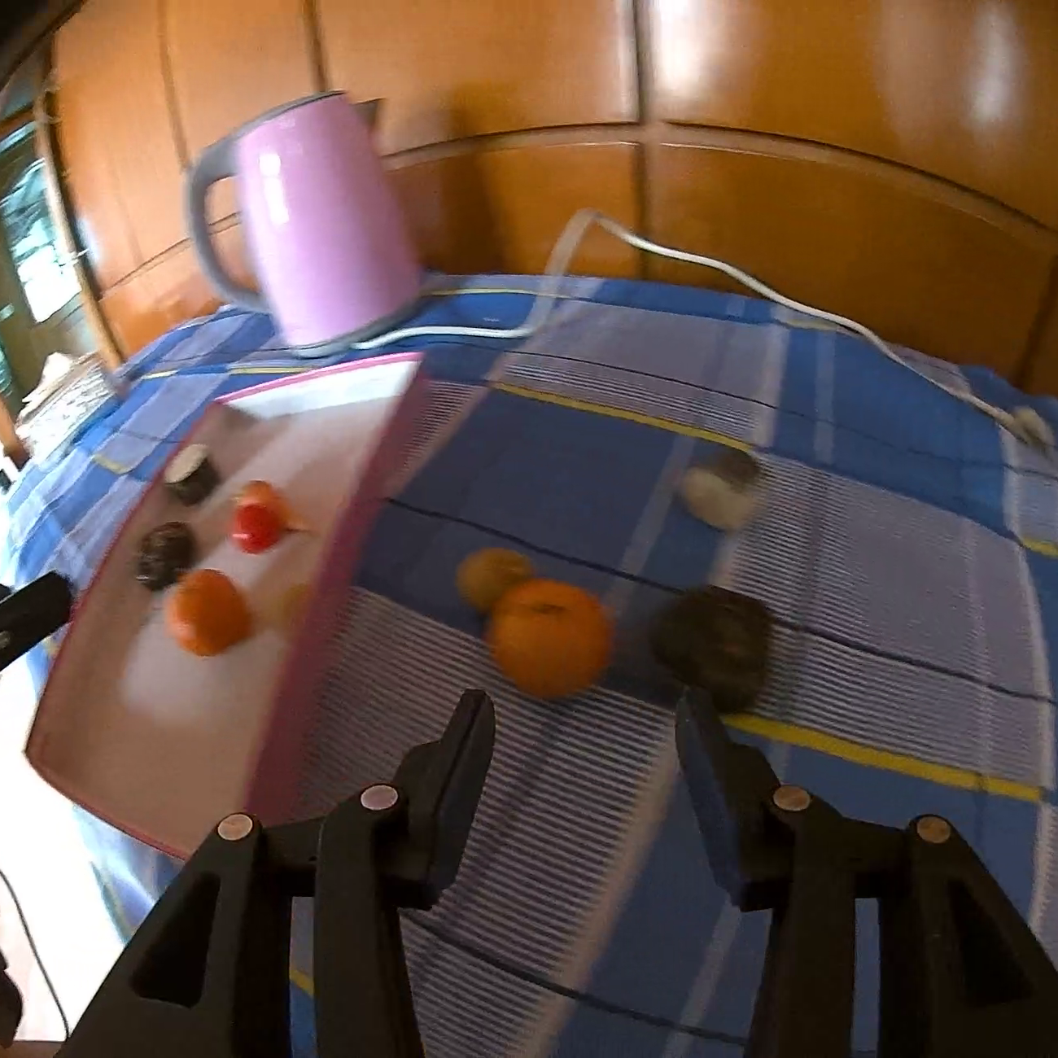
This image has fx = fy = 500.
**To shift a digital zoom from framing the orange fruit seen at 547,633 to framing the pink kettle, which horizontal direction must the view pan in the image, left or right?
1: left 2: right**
1

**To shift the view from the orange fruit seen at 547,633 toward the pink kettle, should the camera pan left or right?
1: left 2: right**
1

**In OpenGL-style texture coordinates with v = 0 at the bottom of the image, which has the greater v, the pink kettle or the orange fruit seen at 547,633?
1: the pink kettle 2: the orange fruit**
1

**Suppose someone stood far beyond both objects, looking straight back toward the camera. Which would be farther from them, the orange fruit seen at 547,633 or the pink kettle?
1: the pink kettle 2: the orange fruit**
2

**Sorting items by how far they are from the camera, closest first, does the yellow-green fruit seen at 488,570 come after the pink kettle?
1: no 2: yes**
1

